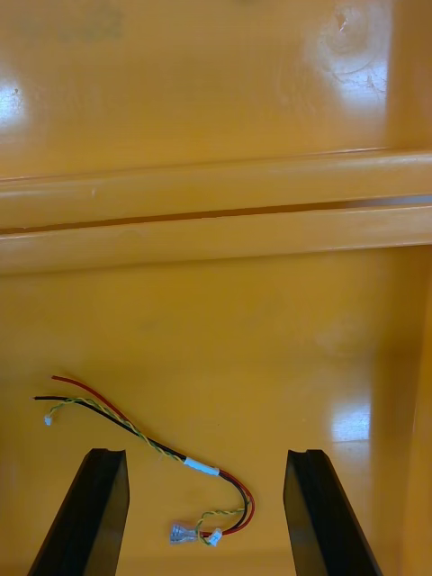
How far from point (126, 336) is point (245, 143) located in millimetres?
125

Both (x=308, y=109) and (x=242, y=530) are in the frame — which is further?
(x=242, y=530)

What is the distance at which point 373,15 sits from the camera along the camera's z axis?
0.542 feet

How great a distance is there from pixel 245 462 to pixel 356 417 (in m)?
0.078

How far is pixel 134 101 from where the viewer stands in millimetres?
174

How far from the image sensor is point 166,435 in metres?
0.227

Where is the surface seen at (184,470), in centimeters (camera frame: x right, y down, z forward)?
(-1.6, 12.1, 23.5)

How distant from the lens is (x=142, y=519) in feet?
0.807

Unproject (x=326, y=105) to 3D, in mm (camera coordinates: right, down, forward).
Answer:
(59, -91, 176)

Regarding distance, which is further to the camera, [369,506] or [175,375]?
[369,506]

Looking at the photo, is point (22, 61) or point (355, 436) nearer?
point (22, 61)

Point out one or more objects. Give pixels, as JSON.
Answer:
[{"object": "cable", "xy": [154, 442]}]

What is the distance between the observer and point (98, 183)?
12.4cm

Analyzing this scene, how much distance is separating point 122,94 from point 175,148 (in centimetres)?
3.6

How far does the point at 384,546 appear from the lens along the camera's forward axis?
0.834 ft

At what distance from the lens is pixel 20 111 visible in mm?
175

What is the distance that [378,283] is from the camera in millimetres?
201

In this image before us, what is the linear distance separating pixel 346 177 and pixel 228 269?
86 millimetres
